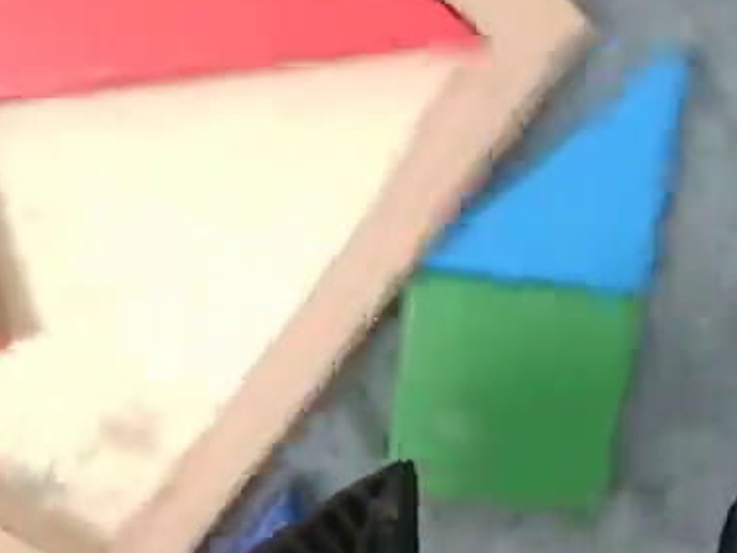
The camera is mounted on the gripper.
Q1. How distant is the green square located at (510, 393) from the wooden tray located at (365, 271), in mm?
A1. 29 mm

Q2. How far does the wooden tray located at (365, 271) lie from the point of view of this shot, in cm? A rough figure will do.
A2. 13 cm

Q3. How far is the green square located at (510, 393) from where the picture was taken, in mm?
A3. 134 mm

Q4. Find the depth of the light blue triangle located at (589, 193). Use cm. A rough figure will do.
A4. 13 cm

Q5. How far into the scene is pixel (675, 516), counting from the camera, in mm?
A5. 146 mm

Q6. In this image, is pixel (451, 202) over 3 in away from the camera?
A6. yes

